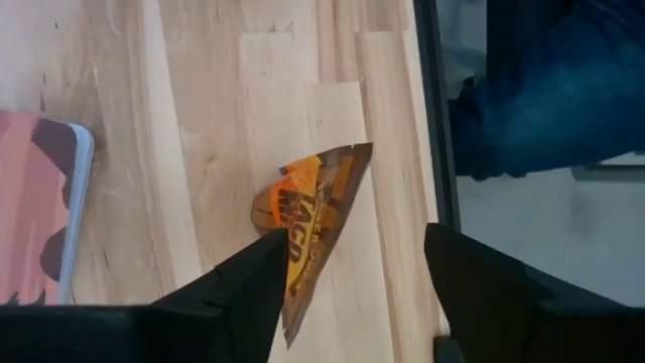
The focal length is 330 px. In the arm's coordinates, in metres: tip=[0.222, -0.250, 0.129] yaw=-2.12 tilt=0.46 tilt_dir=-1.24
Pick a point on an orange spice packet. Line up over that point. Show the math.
Orange spice packet: at (306, 218)
Where the gripper would land: (334, 233)
Gap right in the picture ≈ -0.004 m
Gap up in the picture ≈ 0.003 m
Picture right, in the arm's axes = (cos(yaw), sin(yaw)) = (cos(-2.12), sin(-2.12)) = (-0.522, -0.853)
Picture up, in the arm's axes = (-sin(yaw), cos(yaw)) = (0.853, -0.522)
Move = gap right × picture right + gap up × picture up = -0.004 × (-0.522, -0.853) + 0.003 × (0.853, -0.522) = (0.005, 0.002) m
Target = tip + move = (0.222, -0.250) + (0.005, 0.002) = (0.227, -0.248) m
Length of the move = √(0.005² + 0.002²) = 0.005 m
Already lined up (within 0.02 m)? 0.005 < 0.02, so yes
